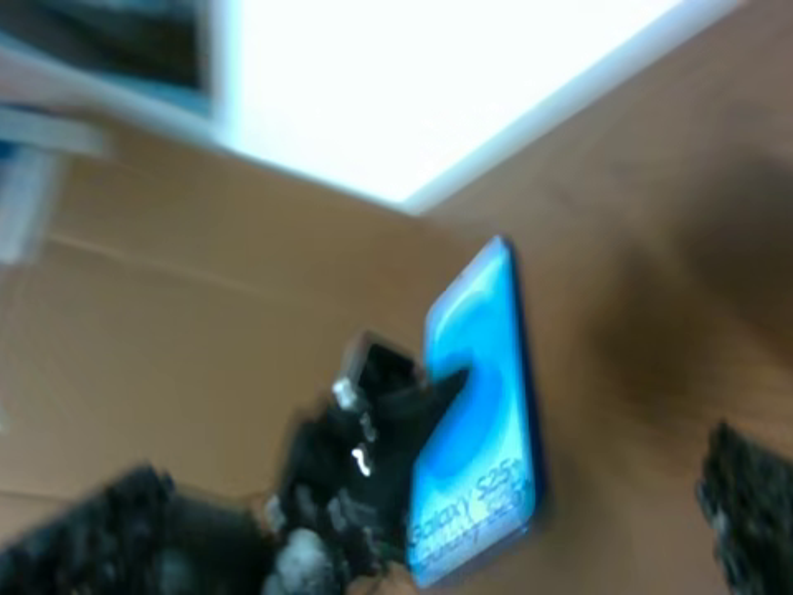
1. Along the gripper's forward direction, how far do the fingertips have left to the phone at column 476, row 501?
a. 4.1cm b. 7.0cm c. 2.4cm
b
2. How far to the left or right of where the gripper is pointing is the phone at column 476, row 501?
a. right by 2.2cm b. left by 2.2cm
a
